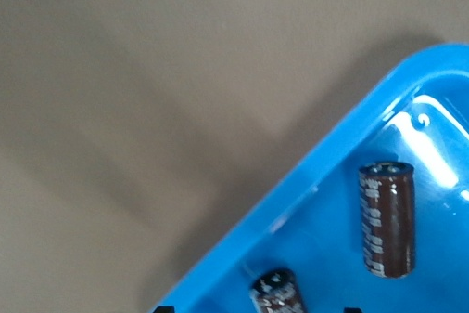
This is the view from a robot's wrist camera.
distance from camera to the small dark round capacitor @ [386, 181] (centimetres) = 18.3
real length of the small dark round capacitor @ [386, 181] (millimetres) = 65
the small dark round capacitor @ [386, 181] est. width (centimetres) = 2.7
